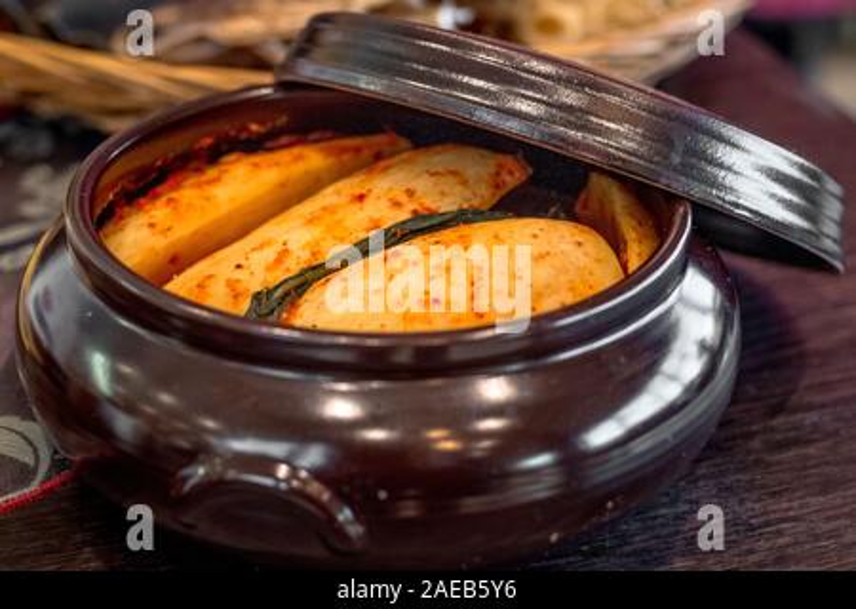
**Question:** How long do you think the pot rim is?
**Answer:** 17.3 cm

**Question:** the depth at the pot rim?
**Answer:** 49.8 cm

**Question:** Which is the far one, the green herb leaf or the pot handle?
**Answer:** the green herb leaf

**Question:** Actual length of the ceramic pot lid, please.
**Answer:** 18.5 cm

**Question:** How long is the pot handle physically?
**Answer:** 5.3 cm

